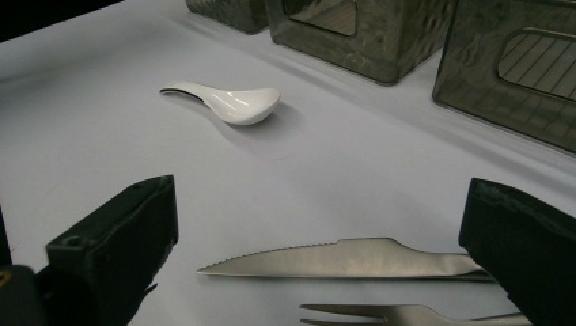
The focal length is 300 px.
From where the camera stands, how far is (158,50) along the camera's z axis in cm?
34.0

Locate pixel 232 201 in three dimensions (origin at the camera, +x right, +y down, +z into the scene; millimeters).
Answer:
(-33, 24, 179)

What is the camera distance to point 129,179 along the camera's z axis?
8.06 inches

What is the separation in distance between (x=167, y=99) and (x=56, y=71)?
7.33 inches

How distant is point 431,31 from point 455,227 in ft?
0.529

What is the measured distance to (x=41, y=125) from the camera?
269 millimetres

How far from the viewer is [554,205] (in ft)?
0.484

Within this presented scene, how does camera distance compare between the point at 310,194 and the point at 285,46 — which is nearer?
the point at 310,194

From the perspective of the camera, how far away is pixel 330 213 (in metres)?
0.163

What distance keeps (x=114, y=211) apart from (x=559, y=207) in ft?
0.631

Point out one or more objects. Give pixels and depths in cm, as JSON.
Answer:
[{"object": "knife", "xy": [352, 265], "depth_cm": 14.1}]

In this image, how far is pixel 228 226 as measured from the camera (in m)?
0.167

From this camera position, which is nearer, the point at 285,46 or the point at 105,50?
the point at 285,46

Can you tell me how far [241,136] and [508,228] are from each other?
177mm

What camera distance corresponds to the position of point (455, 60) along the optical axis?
0.184 meters

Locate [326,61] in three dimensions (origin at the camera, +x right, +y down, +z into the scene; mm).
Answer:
(36, -92, 269)

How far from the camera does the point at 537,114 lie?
0.167 m

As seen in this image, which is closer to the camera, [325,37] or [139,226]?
[139,226]
